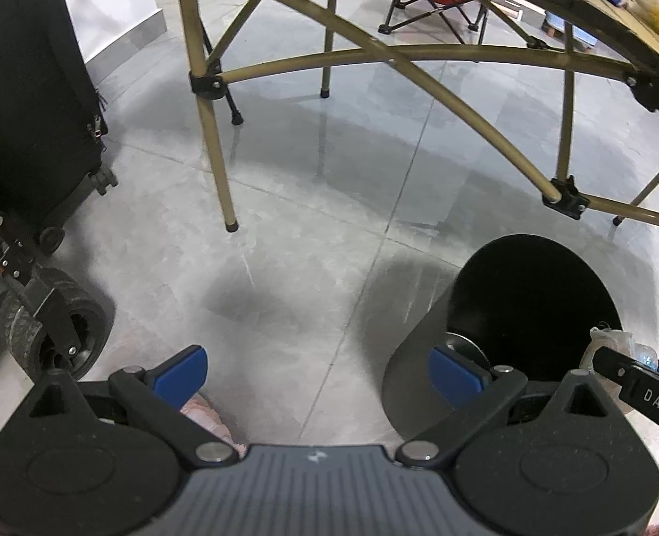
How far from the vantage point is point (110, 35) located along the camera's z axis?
750 millimetres

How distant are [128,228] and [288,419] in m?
0.45

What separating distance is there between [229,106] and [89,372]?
2.096 ft

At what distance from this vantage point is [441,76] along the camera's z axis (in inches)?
34.13

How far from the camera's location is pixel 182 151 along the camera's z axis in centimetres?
67.6

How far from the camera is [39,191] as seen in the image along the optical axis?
1.481 ft

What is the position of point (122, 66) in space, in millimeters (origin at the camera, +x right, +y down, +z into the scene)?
(-656, -644, 846)

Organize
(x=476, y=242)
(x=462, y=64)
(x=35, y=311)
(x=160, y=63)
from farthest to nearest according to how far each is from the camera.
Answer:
(x=462, y=64) > (x=160, y=63) > (x=476, y=242) > (x=35, y=311)

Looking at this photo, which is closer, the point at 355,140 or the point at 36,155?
the point at 36,155

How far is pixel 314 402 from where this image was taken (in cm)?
48.1

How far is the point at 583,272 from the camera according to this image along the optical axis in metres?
0.30

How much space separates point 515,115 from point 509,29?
77.1cm

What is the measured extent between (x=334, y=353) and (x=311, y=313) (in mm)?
72

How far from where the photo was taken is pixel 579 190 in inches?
28.39

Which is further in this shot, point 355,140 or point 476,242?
point 355,140

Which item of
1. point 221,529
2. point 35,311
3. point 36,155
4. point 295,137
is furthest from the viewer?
point 295,137

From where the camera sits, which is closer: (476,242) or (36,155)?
(36,155)

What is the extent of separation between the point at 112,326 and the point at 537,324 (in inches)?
25.07

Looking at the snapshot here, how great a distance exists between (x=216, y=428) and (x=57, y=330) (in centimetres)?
24.7

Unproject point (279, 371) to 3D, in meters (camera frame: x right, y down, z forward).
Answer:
(-0.072, 0.151, 0.497)

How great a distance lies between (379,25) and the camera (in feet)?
3.28

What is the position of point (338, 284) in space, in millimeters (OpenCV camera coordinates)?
(14, 26, 566)

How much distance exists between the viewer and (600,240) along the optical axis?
0.66 m
